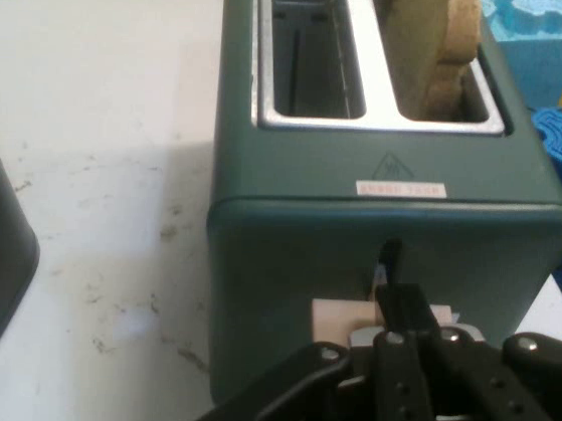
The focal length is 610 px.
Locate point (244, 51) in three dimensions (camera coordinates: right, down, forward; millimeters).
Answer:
(-15, -66, 253)

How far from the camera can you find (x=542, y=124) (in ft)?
2.877

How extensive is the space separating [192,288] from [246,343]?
0.130m

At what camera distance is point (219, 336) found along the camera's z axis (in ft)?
0.843

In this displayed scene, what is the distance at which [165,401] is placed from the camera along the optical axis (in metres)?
0.328

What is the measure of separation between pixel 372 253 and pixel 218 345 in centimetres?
8.9

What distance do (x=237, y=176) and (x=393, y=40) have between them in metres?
0.141

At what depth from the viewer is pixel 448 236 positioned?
8.22 inches

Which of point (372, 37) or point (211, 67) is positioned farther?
point (211, 67)

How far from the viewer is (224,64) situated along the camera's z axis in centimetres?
25.2

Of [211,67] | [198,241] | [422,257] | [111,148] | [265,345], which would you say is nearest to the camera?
[422,257]

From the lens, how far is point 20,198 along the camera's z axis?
0.427 m

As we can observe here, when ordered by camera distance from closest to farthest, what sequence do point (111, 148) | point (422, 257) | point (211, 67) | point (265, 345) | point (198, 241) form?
point (422, 257), point (265, 345), point (198, 241), point (111, 148), point (211, 67)

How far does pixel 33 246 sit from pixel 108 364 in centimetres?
9.1

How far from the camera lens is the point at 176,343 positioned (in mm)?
354

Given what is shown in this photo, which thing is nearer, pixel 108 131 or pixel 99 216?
pixel 99 216

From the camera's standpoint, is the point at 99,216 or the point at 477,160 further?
the point at 99,216

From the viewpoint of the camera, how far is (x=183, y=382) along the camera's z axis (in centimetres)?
33.7

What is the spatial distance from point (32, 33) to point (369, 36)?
0.406 meters

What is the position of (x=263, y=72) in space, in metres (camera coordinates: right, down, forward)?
(-0.007, -0.055, 0.244)

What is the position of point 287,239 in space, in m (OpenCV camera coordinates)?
(0.002, 0.010, 0.206)

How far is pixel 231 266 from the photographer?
21.7 centimetres

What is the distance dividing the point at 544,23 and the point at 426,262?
1.063m
